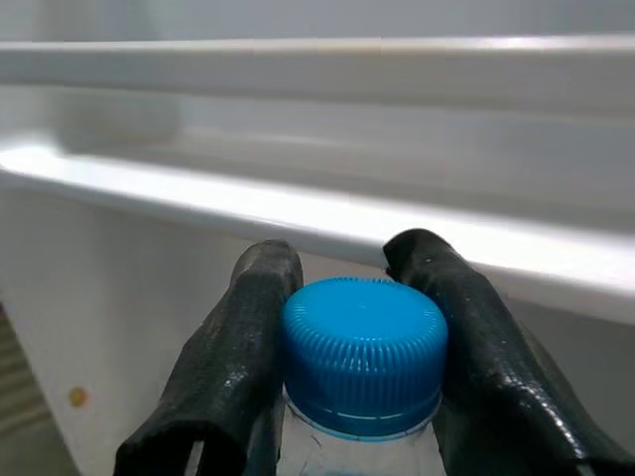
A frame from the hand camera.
- the blue cap aperture needed: 1in
